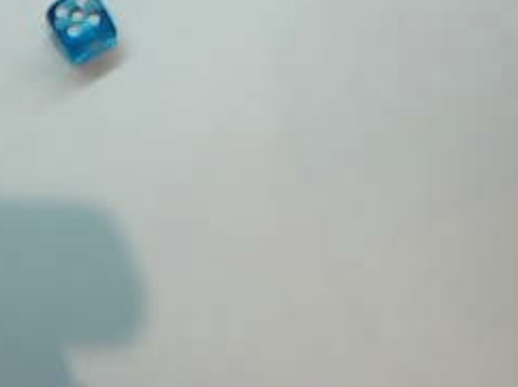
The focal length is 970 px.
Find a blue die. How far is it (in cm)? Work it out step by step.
Position in the image: (80, 20)
Endpoints: (57, 38), (109, 12)
Apparent size = √((109 - 57)² + (38 - 12)²) = 58 px
True size ≈ 1.2 cm
Distance from the camera = focal length · true size / apparent size = 970 · 1.2 / 58 = 20.1 cm
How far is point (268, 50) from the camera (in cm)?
20.8
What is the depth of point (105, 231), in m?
0.198
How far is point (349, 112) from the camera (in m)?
0.204
